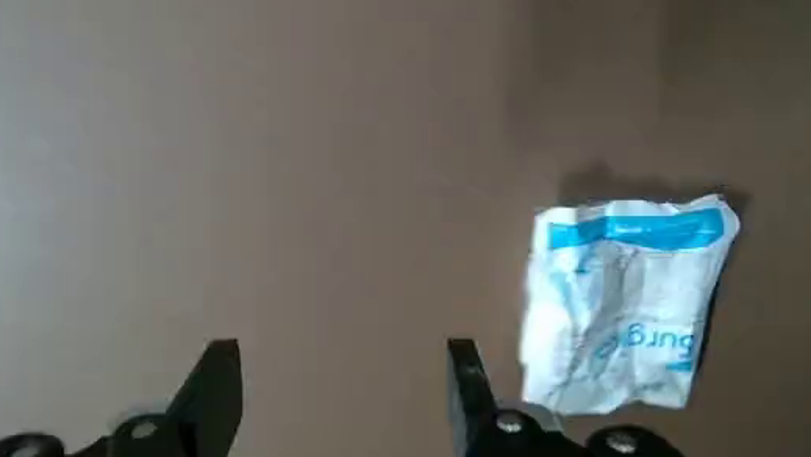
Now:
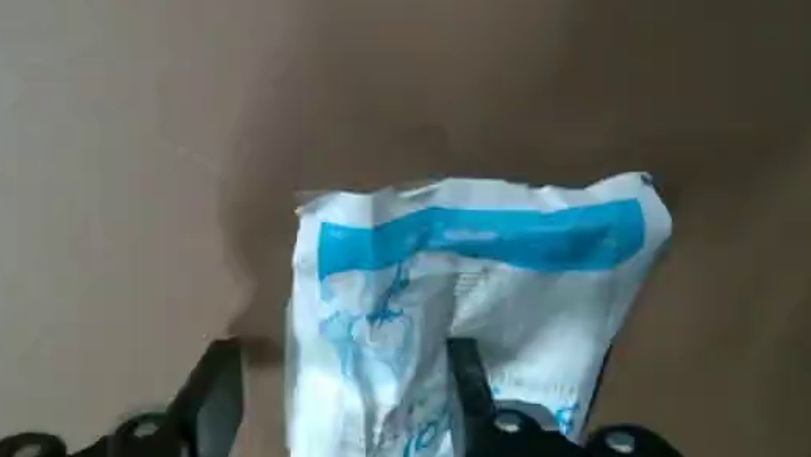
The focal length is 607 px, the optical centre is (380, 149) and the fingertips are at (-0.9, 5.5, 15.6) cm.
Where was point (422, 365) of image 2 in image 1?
[603, 303]
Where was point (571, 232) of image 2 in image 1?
[682, 227]
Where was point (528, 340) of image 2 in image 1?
[661, 291]
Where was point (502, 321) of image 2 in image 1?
[646, 280]
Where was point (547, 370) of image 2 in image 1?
[674, 309]
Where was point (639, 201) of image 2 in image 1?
[719, 209]
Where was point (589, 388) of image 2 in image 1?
[702, 319]
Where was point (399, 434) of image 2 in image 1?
[590, 344]
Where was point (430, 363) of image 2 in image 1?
[608, 302]
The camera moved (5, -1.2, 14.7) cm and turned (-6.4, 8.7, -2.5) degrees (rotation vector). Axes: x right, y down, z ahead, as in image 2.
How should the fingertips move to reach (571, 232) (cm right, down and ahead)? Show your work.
In image 1: (682, 227)
Lens distortion: small
With the camera's turn undone = (682, 227) rotated by (6.4, -8.7, 2.5) degrees = (570, 166)
Shift in y = 166 - 232 = -66 px
Pixels from centre = 166 - 149 = 17 px
Depth = (focal length * move down - pixels from centre * move ahead) / shift = (607 * (-1.2) - 17 * 14.7) / (-66) = (-728.4 - 249.9) / (-66) = -978.3 / (-66) = 14.8 cm
Right of the camera = (x - centre x) * depth / focal length = (571 - 380) * 14.8 / 607 = 4.7 cm
Down from the camera = (y - centre y) * depth / focal length = (232 - 149) * 14.8 / 607 = 2.0 cm
Offset = (right, down, depth) - fingertips = (4.7, 2.0, 14.8) - (-0.9, 5.5, 15.6) = (5.6, -3.5, -0.8) cm
Between the fingers? no
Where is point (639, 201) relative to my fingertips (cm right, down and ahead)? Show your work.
In image 1: (719, 209)
Lens distortion: small
With the camera's turn undone = (719, 209) rotated by (6.4, -8.7, 2.5) degrees = (604, 151)
Shift in y = 151 - 201 = -50 px
Pixels from centre = 151 - 149 = 2 px
Depth = (focal length * move down - pixels from centre * move ahead) / shift = (607 * (-1.2) - 2 * 14.7) / (-50) = (-728.4 - 29.4) / (-50) = -757.8 / (-50) = 15.2 cm
Right of the camera = (x - centre x) * depth / focal length = (639 - 380) * 15.2 / 607 = 6.5 cm
Down from the camera = (y - centre y) * depth / focal length = (201 - 149) * 15.2 / 607 = 1.3 cm
Offset = (right, down, depth) - fingertips = (6.5, 1.3, 15.2) - (-0.9, 5.5, 15.6) = (7.4, -4.2, -0.4) cm
Between the fingers? no
